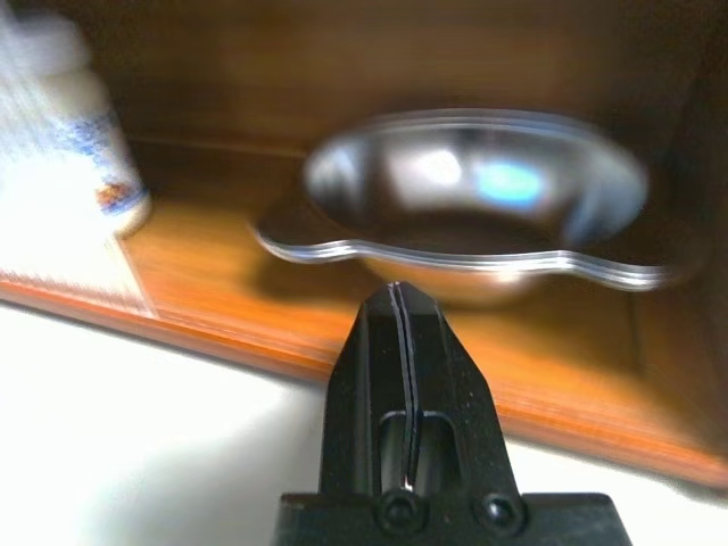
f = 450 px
Question: i need the depth for the surface at [701, 486]
Tell me briefly.
Answer: 5.5 inches, roughly.

Question: i need the depth for the surface at [670, 505]
Tell me briefly.
Answer: 5.4 inches, roughly.

Question: i need the depth for the surface at [662, 435]
Tell me briefly.
Answer: 5.3 inches, roughly.

Question: i need the depth for the surface at [629, 355]
Tell me briefly.
Answer: 5.8 inches, roughly.

Question: i need the depth for the surface at [448, 350]
Tell me briefly.
Answer: 3.3 inches, roughly.

